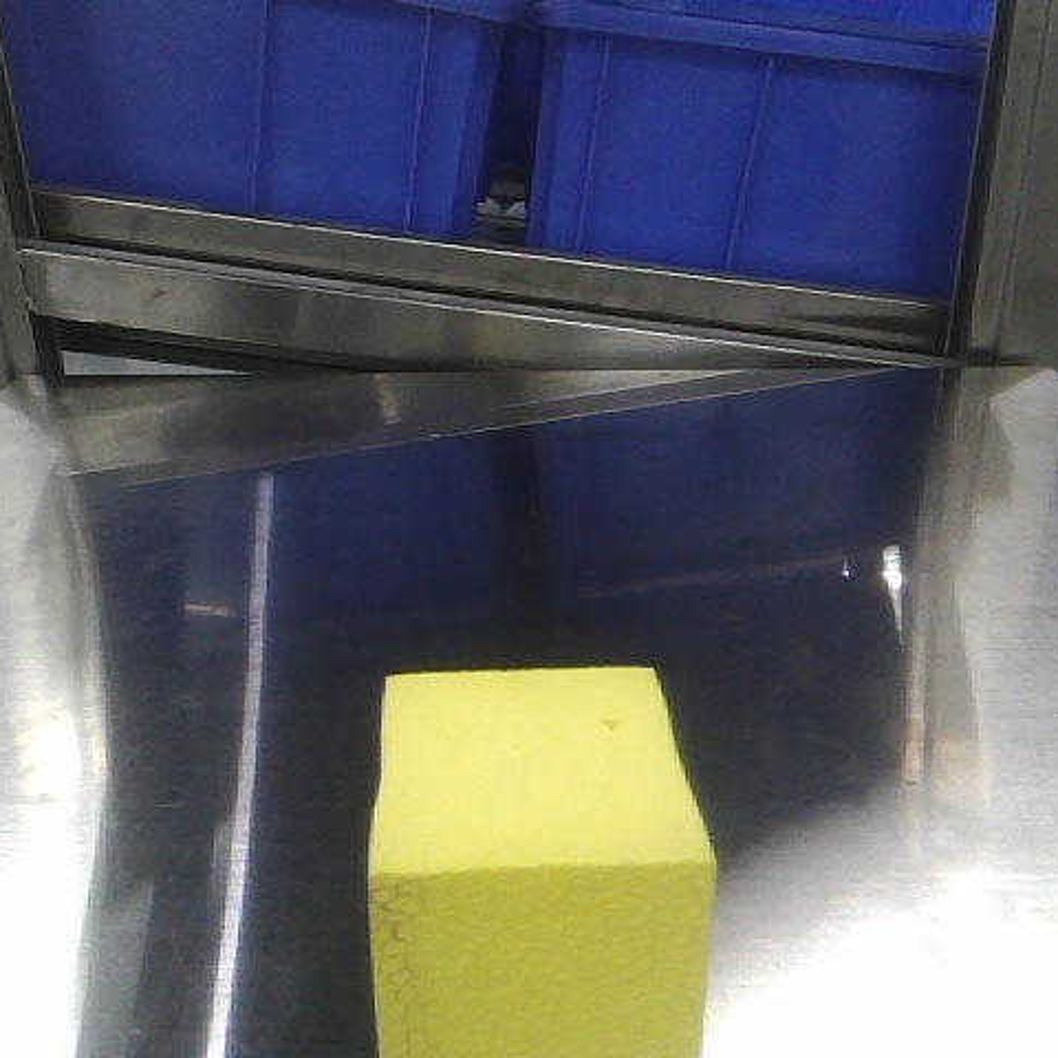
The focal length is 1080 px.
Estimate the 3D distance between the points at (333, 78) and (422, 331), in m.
0.175
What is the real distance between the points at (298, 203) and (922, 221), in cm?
40.6
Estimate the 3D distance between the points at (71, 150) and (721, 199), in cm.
42.4
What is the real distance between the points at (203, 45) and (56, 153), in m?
0.122
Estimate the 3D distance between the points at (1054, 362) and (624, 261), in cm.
26.9
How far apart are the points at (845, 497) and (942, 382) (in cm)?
11.0
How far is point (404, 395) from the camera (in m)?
0.677
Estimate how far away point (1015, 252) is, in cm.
62.7
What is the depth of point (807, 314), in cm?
69.4
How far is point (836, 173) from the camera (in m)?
0.693
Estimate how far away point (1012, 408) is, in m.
0.660
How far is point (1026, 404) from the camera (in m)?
0.658
